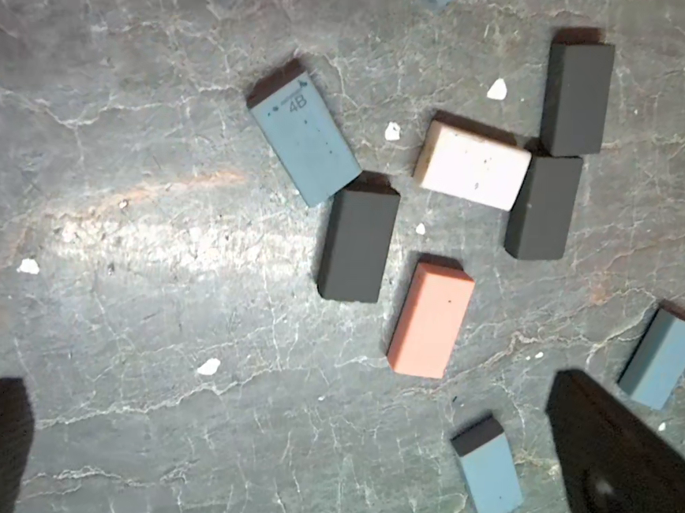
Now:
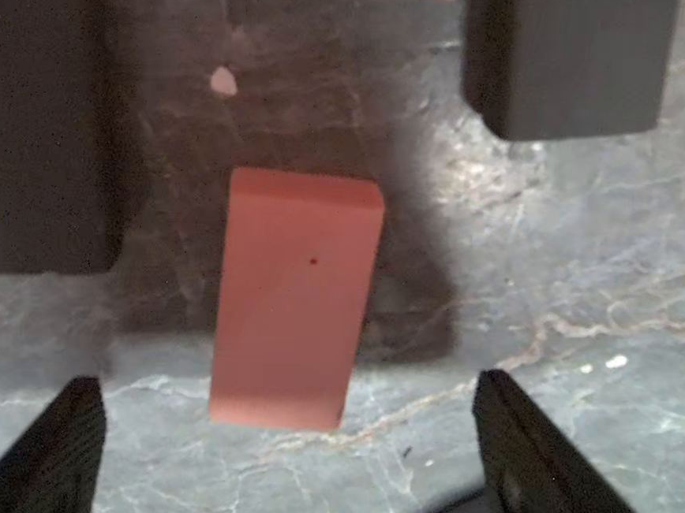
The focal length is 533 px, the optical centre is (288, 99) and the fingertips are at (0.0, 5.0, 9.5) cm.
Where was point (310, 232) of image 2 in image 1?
[450, 291]
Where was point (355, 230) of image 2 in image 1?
[464, 291]
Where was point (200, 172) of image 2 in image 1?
[404, 263]
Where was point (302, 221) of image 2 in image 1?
[448, 286]
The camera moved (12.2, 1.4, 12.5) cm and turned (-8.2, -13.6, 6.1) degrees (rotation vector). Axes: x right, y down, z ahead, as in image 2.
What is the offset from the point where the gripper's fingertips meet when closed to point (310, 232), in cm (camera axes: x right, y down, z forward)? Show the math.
Same point in image 1: (450, 291)
Lens distortion: small
With the camera's turn undone = (450, 291) rotated by (8.2, 13.6, -6.1) degrees = (610, 198)
Shift in x = 610 - 310 = 300 px
Pixels from centre = 610 - 288 = 322 px
Depth = (focal length * move right - pixels from centre * move ahead) / shift = (533 * 12.2 - 322 * 12.5) / 300 = (6502.6 - 4025) / 300 = 2477.6 / 300 = 8.3 cm
Right of the camera ≈ 0.3 cm
Down from the camera ≈ 1.9 cm
From the fingertips = (right, down, depth) - fingertips = (0.3, 1.9, 8.3) - (0.0, 5.0, 9.5) = (0.3, -3.1, -1.2) cm
Between the fingers? no
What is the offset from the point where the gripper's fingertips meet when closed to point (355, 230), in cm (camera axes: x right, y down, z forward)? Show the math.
Same point in image 1: (464, 291)
Lens distortion: small
With the camera's turn undone = (464, 291) rotated by (8.2, 13.6, -6.1) degrees = (626, 198)
Shift in x = 626 - 355 = 271 px
Pixels from centre = 626 - 288 = 338 px
Depth = (focal length * move right - pixels from centre * move ahead) / shift = (533 * 12.2 - 338 * 12.5) / 271 = (6502.6 - 4225) / 271 = 2277.6 / 271 = 8.4 cm
Right of the camera ≈ 1.1 cm
Down from the camera ≈ 1.9 cm
From the fingertips = (right, down, depth) - fingertips = (1.1, 1.9, 8.4) - (0.0, 5.0, 9.5) = (1.1, -3.1, -1.1) cm
Between the fingers? no
